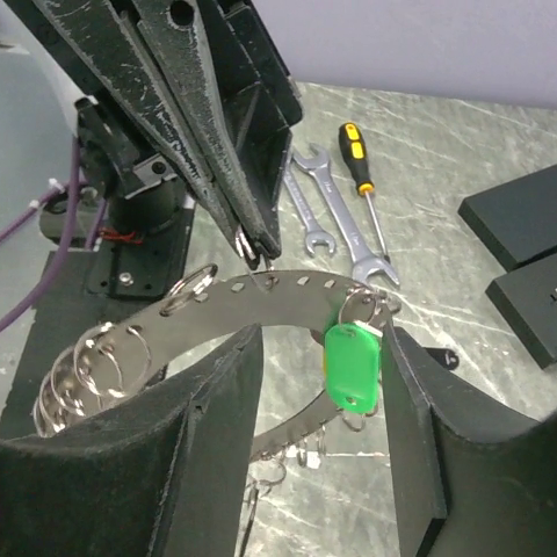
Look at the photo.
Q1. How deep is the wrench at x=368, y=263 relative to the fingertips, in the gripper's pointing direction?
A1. 26.9 cm.

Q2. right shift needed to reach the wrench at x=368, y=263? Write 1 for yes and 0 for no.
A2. 1

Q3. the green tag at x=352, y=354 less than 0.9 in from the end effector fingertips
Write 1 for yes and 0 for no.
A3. 0

